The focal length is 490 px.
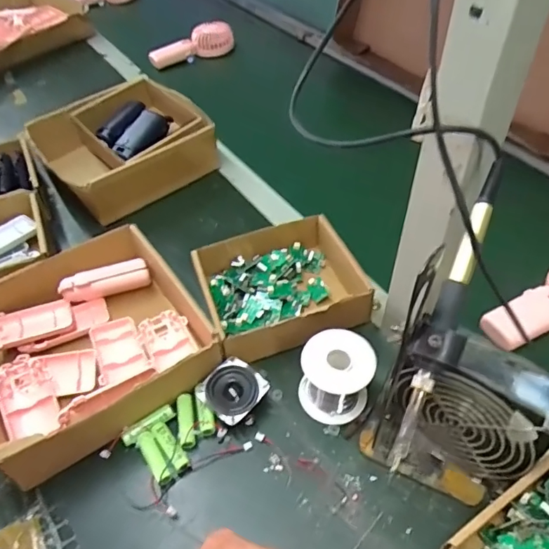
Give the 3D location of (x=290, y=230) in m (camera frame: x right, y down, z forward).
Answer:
(0.019, -0.052, 0.577)

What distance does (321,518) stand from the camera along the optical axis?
406mm

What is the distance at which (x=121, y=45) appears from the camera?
133.1 cm

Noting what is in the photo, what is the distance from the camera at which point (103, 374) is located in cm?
48.5

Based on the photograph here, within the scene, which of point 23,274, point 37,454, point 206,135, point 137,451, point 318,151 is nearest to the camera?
point 37,454

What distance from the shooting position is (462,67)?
1.007 feet

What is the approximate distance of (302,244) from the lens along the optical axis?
0.587 meters

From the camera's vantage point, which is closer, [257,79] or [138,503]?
[138,503]

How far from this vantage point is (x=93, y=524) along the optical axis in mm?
409

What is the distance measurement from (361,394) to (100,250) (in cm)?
33.3

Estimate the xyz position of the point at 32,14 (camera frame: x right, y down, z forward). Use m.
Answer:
(-0.521, -0.560, 1.057)

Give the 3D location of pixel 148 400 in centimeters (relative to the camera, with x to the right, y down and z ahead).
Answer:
(-11.7, 11.7, 45.4)

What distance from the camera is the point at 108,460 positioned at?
44.6cm

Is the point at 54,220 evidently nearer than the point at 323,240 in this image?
No

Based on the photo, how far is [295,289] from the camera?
1.823 feet

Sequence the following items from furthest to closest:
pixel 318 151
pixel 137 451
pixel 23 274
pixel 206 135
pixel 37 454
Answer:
pixel 318 151
pixel 206 135
pixel 23 274
pixel 137 451
pixel 37 454

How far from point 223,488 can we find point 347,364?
0.154 metres

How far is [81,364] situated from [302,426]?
0.756ft

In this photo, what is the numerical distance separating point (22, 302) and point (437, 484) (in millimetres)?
472

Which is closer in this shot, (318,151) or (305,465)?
(305,465)

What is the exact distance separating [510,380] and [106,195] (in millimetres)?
510

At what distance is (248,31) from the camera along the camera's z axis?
1.027 m

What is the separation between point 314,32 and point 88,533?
99.4cm
